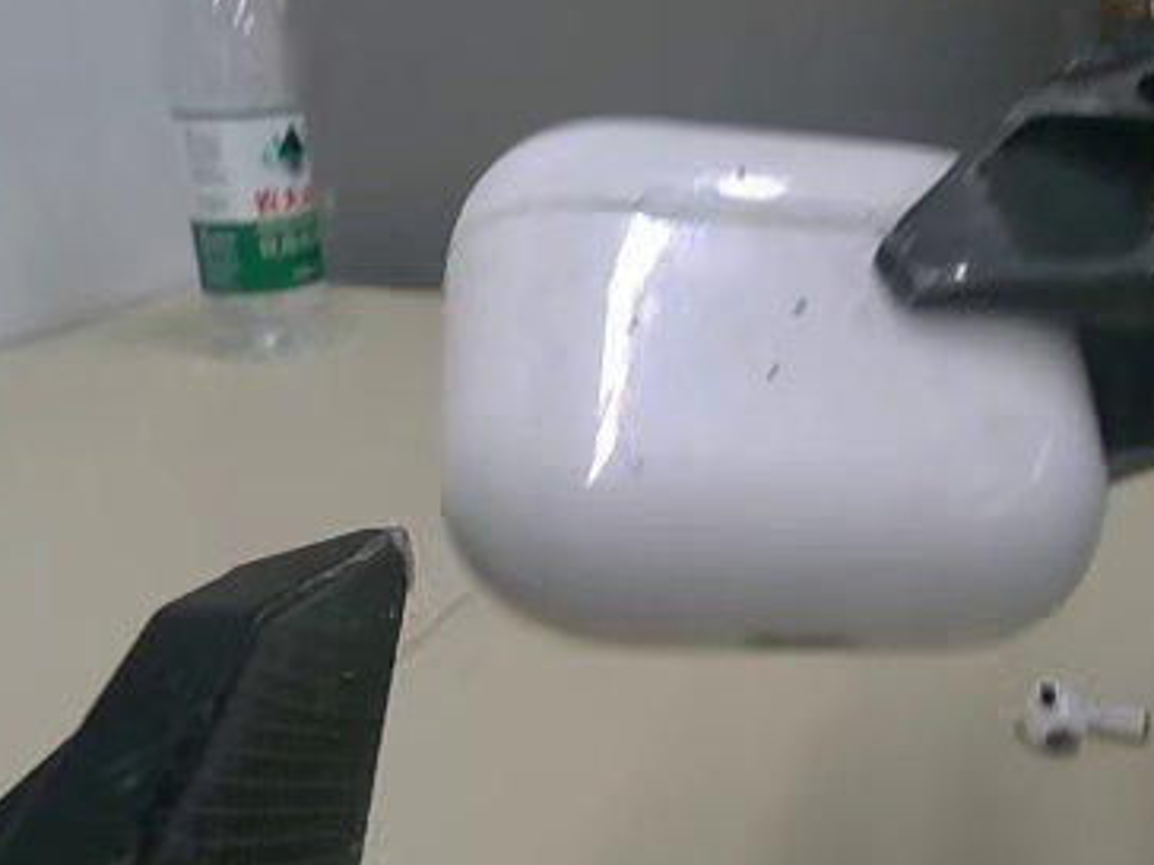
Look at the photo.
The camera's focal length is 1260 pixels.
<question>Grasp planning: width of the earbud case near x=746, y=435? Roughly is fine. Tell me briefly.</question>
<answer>Best guess: 5 cm.</answer>
